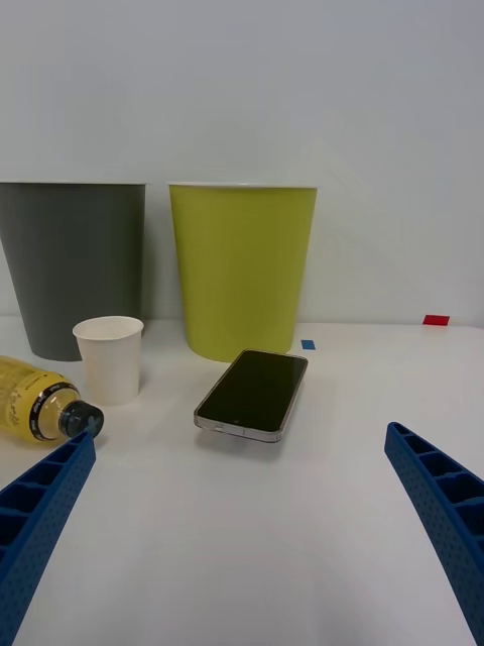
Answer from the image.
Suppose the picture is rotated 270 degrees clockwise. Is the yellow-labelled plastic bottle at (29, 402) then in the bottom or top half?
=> bottom
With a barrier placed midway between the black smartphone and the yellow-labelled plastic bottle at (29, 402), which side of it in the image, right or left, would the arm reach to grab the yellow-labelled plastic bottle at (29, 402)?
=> left
